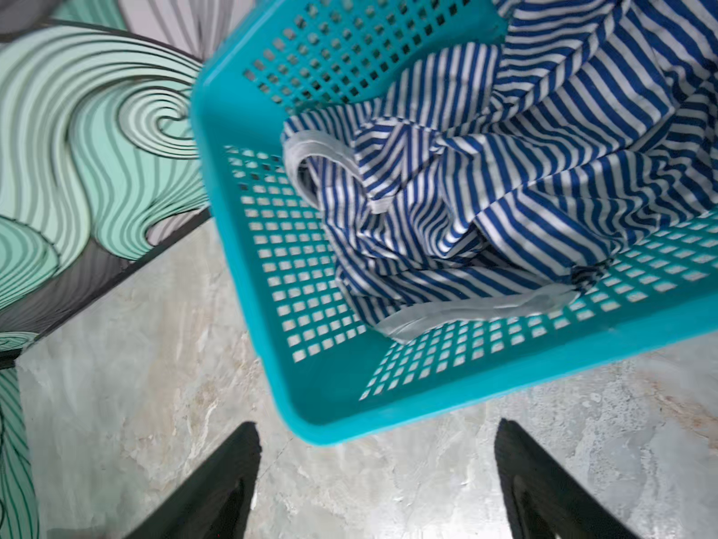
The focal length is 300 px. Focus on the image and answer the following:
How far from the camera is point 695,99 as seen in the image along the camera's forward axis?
16.3cm

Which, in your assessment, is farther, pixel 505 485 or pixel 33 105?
pixel 33 105

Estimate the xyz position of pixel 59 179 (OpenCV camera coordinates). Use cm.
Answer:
(-28.8, -8.1, 30.9)

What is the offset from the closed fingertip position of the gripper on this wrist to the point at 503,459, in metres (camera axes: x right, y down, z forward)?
(0.038, 0.003, -0.008)

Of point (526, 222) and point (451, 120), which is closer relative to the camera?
point (526, 222)

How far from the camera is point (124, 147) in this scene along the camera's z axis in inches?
11.73

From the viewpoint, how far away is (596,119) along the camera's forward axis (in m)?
0.18

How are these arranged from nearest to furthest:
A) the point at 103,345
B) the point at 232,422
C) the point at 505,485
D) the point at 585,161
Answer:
1. the point at 505,485
2. the point at 585,161
3. the point at 232,422
4. the point at 103,345

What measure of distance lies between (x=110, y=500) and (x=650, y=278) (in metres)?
0.70

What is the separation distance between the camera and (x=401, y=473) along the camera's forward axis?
0.887 feet

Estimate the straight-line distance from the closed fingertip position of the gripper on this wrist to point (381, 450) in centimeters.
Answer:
21.4

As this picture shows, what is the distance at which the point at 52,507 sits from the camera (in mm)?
565

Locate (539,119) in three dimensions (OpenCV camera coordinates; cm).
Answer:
(12.3, -9.5, 19.8)

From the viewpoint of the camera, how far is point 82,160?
0.30 m

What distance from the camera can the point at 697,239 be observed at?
0.14m

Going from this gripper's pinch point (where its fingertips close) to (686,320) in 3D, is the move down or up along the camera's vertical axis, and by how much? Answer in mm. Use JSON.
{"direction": "up", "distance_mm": 31}

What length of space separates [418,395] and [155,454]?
17.75 inches

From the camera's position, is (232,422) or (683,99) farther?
(232,422)

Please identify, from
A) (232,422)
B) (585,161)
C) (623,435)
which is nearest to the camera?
(585,161)

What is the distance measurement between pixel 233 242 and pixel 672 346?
29.5 centimetres

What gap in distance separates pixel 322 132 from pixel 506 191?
0.469 feet

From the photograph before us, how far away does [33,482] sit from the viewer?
0.60 metres

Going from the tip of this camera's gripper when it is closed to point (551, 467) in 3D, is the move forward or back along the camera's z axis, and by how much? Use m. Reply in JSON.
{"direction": "back", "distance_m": 0.025}

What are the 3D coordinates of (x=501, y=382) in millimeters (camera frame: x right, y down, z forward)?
(66, 48, 137)

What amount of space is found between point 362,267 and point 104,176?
28.6 cm

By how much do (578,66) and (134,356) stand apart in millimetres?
587

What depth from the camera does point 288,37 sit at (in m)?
0.20
